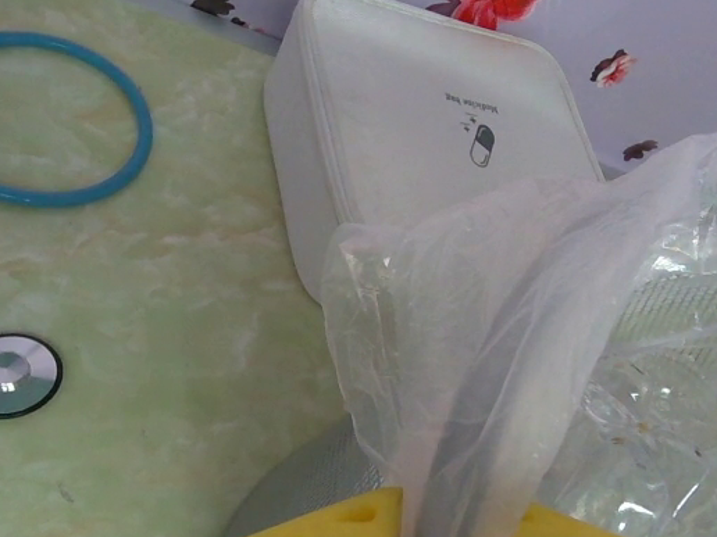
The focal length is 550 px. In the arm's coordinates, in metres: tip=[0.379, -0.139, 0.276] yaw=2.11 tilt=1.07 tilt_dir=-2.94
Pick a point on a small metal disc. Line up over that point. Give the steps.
Small metal disc: at (22, 367)
Where the gripper would land: (431, 480)
Gap right in the picture ≈ -0.098 m
Gap up in the picture ≈ 0.080 m
Picture right, in the arm's axes = (cos(yaw), sin(yaw)) = (cos(2.11), sin(2.11)) = (-0.513, 0.858)
Picture up, in the arm's axes = (-sin(yaw), cos(yaw)) = (-0.858, -0.513)
Move = gap right * picture right + gap up * picture up = -0.098 * (-0.513, 0.858) + 0.080 * (-0.858, -0.513) = (-0.018, -0.125) m
Goal = tip + move = (0.379, -0.139) + (-0.018, -0.125) = (0.361, -0.264) m
Distance to move = sqrt((-0.018)^2 + (-0.125)^2) = 0.126 m
Lined up before the move (within 0.02 m)? 0.126 >= 0.02, so no
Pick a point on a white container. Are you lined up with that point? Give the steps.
White container: at (405, 110)
Where the gripper would land: (431, 480)
Gap right in the picture ≈ 0.071 m (as if seen from straight overhead; perspective puts the point's pixel left of the landing spot)
Gap up in the picture ≈ 0.274 m
Picture right, in the arm's axes = (cos(yaw), sin(yaw)) = (cos(2.11), sin(2.11)) = (-0.513, 0.858)
Picture up, in the arm's axes = (-sin(yaw), cos(yaw)) = (-0.858, -0.513)
Move = gap right * picture right + gap up * picture up = 0.071 * (-0.513, 0.858) + 0.274 * (-0.858, -0.513) = (-0.272, -0.080) m
Goal = tip + move = (0.379, -0.139) + (-0.272, -0.080) = (0.107, -0.219) m
Distance to move = sqrt((-0.272)^2 + (-0.080)^2) = 0.284 m
Lined up (within 0.02 m)? 0.284 >= 0.02, so no
